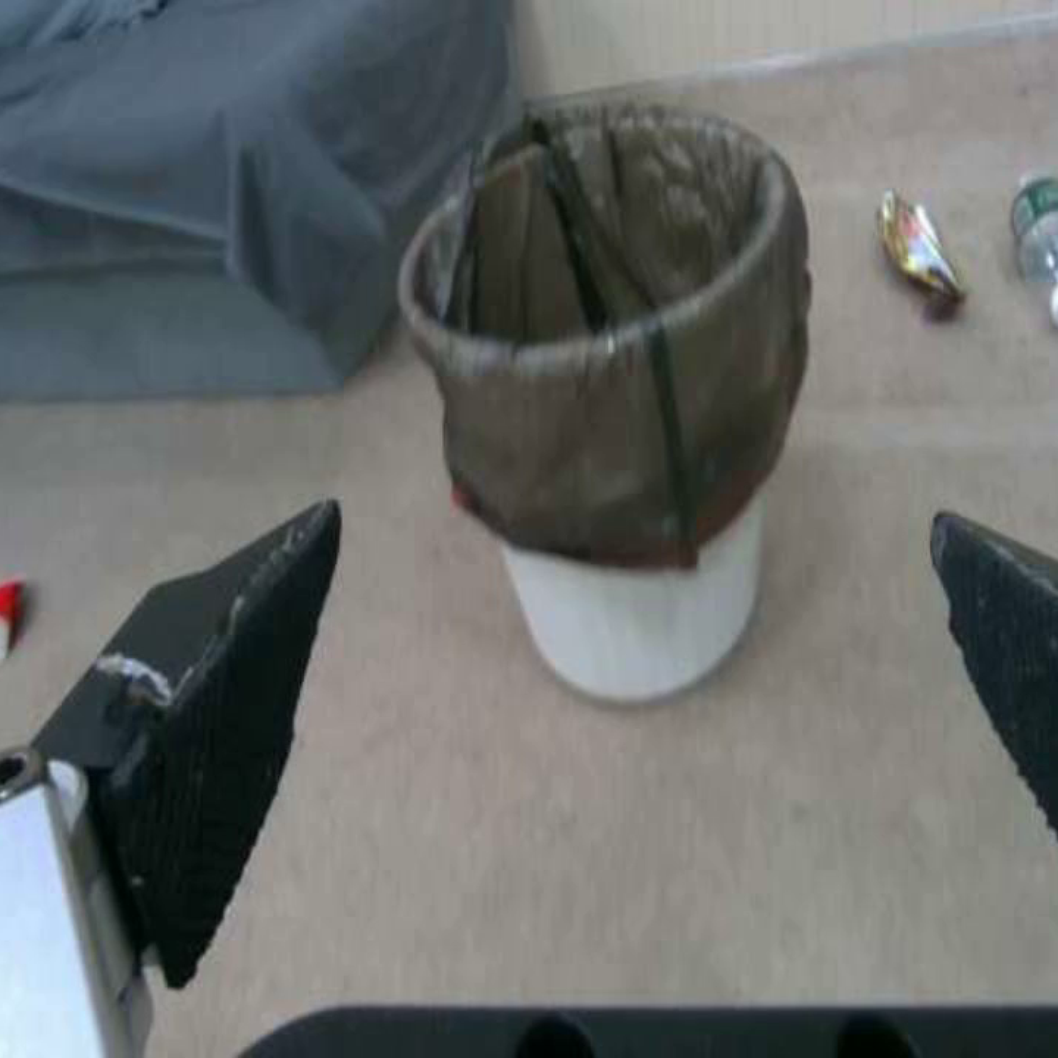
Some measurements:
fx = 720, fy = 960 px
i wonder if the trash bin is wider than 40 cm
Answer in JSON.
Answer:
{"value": false}
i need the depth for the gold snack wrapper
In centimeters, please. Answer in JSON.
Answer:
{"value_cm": 83.8}
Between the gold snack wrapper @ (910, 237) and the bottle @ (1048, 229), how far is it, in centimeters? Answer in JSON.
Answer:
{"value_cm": 14.2}
